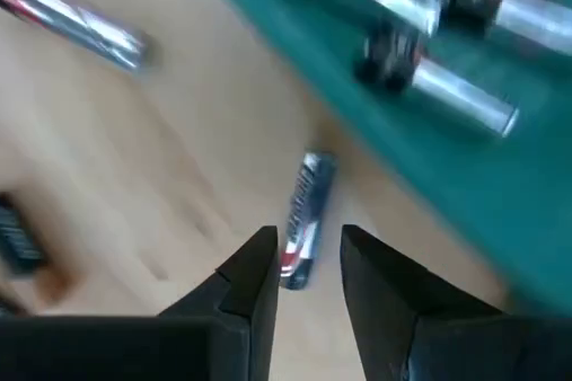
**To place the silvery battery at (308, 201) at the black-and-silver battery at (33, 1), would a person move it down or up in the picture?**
up

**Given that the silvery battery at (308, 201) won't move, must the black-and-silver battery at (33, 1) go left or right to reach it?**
right

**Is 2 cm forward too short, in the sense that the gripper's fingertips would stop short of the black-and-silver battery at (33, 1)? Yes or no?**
yes

